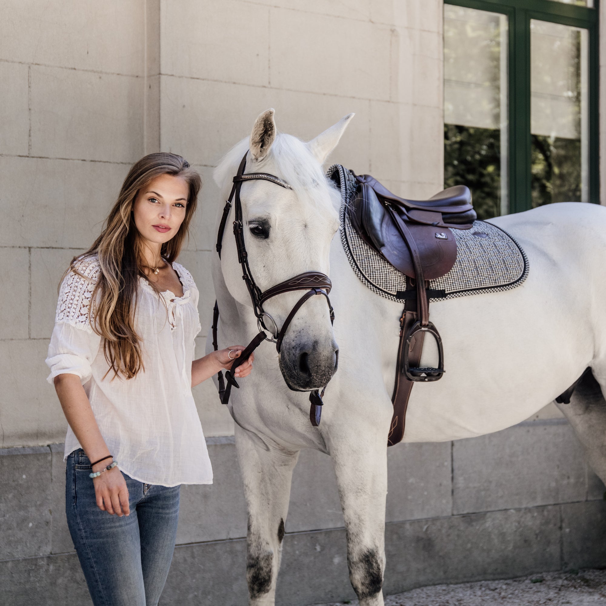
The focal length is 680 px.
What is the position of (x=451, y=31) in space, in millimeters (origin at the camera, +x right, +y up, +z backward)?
(963, 1764, -4391)

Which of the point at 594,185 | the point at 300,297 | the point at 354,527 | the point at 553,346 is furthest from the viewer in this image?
the point at 594,185

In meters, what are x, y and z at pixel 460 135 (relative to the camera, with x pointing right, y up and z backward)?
(1.04, 1.11, -4.47)

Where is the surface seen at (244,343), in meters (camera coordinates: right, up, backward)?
(-0.20, -0.14, -2.27)

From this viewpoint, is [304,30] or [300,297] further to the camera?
[304,30]

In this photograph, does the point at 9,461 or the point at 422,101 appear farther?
the point at 422,101

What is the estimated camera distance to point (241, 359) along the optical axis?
6.67ft

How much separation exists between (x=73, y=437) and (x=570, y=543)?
136 inches

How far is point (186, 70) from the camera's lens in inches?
132

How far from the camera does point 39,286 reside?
3.15 m

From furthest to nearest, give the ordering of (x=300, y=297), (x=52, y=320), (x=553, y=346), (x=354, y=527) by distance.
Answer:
(x=52, y=320), (x=553, y=346), (x=354, y=527), (x=300, y=297)

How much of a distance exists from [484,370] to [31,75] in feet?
7.94

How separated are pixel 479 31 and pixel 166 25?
2.20 meters

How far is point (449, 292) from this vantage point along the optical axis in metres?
2.48

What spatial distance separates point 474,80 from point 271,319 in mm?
3287

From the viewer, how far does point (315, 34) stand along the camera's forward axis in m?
3.64

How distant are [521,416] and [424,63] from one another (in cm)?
222

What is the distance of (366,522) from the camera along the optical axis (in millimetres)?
2184

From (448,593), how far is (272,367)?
216cm

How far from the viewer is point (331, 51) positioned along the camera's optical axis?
3.69 meters

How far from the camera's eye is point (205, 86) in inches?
134

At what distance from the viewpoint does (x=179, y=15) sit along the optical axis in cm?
331

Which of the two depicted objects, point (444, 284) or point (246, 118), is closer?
point (444, 284)
